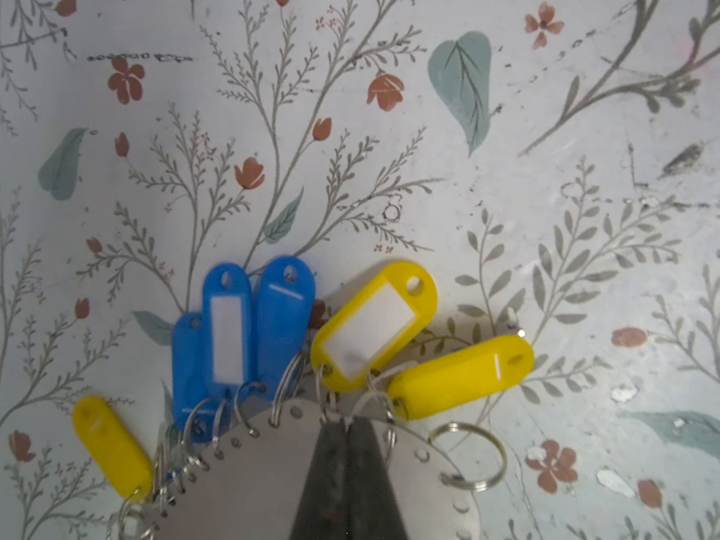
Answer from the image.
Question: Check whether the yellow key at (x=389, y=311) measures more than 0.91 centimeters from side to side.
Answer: Yes.

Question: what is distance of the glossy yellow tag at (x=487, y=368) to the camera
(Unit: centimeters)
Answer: About 12.4 centimeters.

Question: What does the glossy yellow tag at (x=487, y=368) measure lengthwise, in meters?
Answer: I'd put the glossy yellow tag at (x=487, y=368) at 0.046 meters.

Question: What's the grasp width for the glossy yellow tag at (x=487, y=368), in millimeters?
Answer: I'd estimate 15 millimeters.

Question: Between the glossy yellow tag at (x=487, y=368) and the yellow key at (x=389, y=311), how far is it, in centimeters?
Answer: Somewhere around 3.5 centimeters.

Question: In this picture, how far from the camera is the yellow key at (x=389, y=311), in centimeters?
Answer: Estimated at 13.4 centimeters.

